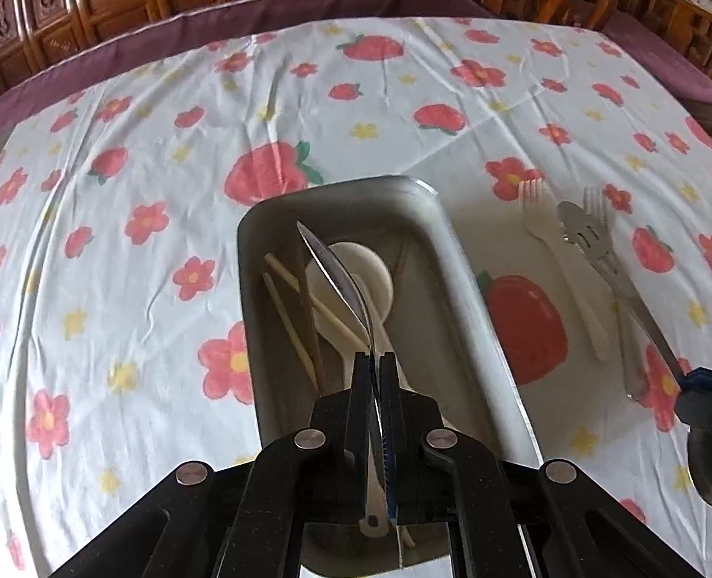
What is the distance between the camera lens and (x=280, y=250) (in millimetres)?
235

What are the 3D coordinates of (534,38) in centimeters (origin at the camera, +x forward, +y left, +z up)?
(44.9, -27.3, 38.8)

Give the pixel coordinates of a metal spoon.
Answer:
[336,276]

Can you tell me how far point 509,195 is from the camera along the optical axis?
29.0 centimetres

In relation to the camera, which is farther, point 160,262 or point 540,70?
point 540,70

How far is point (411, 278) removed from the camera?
25.6 centimetres

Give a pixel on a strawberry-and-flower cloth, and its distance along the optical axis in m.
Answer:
(98, 220), 0.291 m

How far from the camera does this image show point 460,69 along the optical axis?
0.385 meters

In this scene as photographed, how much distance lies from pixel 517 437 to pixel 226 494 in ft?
0.494

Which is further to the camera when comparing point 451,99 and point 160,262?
point 451,99

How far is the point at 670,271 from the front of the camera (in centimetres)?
25.2

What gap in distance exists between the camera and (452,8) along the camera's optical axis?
718mm

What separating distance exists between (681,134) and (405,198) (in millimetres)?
464

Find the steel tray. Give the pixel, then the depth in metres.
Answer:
(438, 220), 0.224 metres

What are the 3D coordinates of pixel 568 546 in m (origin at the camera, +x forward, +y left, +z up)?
(0.047, -0.036, -0.046)

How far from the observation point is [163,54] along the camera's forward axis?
658 mm

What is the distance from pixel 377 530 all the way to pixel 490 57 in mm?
515

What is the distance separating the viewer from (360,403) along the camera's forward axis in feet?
0.321

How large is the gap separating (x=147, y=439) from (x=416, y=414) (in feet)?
0.652

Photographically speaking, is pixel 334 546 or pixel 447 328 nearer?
pixel 334 546
